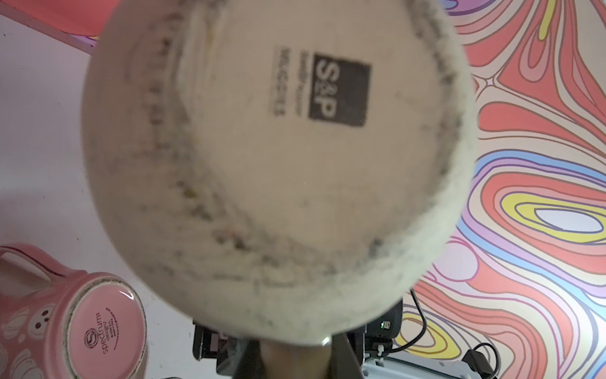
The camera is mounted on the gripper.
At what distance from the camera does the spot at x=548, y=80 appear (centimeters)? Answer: Roughly 64.2 cm
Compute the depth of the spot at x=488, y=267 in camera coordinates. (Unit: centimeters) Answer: Roughly 67.6 cm
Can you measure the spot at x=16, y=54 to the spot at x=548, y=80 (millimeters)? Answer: Roughly 914 mm
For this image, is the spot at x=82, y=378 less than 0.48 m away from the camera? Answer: Yes
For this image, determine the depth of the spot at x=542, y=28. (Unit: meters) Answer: Roughly 0.641 m
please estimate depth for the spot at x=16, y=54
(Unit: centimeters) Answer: Roughly 34.2 cm
